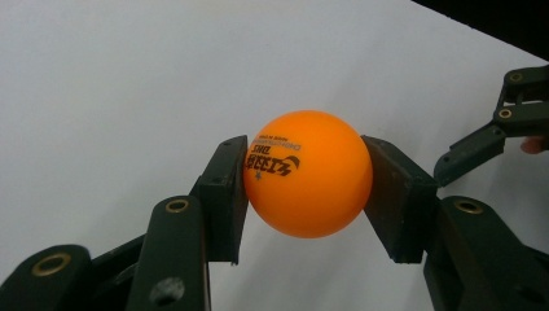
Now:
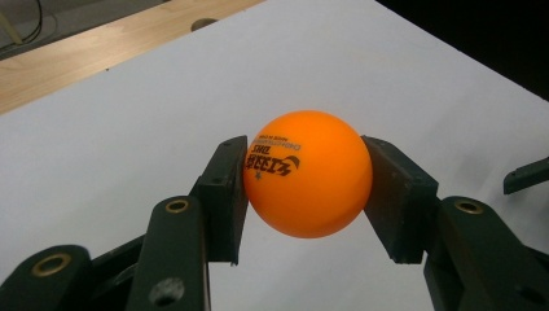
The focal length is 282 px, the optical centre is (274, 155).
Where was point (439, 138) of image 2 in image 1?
[343, 109]
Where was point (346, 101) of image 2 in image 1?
[196, 80]
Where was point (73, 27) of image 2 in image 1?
out of view
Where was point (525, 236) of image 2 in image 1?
hidden
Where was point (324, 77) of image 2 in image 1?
[161, 47]
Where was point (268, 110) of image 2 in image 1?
[56, 122]
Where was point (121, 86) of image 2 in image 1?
out of view
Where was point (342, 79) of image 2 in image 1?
[191, 46]
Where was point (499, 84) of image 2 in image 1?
[417, 17]
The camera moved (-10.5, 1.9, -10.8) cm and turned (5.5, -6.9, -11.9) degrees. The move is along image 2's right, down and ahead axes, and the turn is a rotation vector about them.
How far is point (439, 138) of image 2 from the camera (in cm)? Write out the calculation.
Same point in image 1: (343, 109)
Lens distortion: small
Without the rotation = (343, 109) rotated by (-5.5, 6.9, 11.9) degrees = (385, 154)
Shift in x = 385 - 439 = -54 px
Pixels from centre = 385 - 274 = 111 px
Depth = (focal length * move right - pixels from centre * move ahead) / shift = (282 * (-10.5) - 111 * (-10.8)) / (-54) = (-2961 - (-1198.8)) / (-54) = -1762.2 / (-54) = 32.6 cm
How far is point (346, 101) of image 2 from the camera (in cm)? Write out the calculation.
Same point in image 1: (196, 80)
Lens distortion: small
Without the rotation = (196, 80) rotated by (-5.5, 6.9, 11.9) degrees = (246, 99)
Shift in x = 246 - 346 = -100 px
Pixels from centre = 246 - 274 = -28 px
Depth = (focal length * move right - pixels from centre * move ahead) / shift = (282 * (-10.5) - (-28) * (-10.8)) / (-100) = (-2961 - 302.4) / (-100) = -3263.4 / (-100) = 32.6 cm
